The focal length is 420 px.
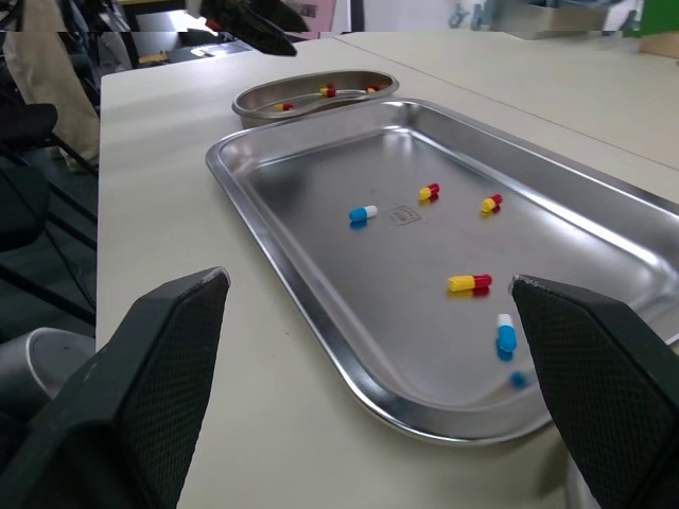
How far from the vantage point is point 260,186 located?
1.073ft

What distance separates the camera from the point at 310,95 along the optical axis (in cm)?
48.5

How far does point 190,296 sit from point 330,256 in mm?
173

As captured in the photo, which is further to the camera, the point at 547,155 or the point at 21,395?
the point at 21,395

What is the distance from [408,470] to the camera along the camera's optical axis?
5.75 inches

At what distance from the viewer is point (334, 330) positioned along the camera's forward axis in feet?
0.569

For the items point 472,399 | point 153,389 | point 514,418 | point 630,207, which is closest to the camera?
point 153,389

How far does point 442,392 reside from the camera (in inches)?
6.67

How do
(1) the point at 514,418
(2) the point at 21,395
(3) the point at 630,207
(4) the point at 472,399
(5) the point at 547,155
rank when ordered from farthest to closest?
(2) the point at 21,395 → (5) the point at 547,155 → (3) the point at 630,207 → (4) the point at 472,399 → (1) the point at 514,418

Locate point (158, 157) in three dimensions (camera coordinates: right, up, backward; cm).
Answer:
(-17.5, 9.6, -39.6)

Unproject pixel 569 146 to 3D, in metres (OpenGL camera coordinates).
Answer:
(0.192, 0.093, -0.345)

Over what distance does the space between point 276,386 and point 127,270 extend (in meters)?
0.139

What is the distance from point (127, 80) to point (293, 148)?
1.457ft

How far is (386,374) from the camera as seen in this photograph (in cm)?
17.9

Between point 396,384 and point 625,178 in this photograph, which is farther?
point 625,178

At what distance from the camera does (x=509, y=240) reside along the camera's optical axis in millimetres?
248

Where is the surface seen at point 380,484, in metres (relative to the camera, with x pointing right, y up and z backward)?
(0.014, -0.079, -0.144)

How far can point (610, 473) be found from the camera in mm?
67

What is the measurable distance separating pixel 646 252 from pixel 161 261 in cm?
28.3

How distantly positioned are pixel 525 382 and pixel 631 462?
112 mm

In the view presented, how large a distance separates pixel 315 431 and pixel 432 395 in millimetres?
49

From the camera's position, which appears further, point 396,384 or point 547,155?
point 547,155

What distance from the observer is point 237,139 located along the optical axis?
34.0 cm
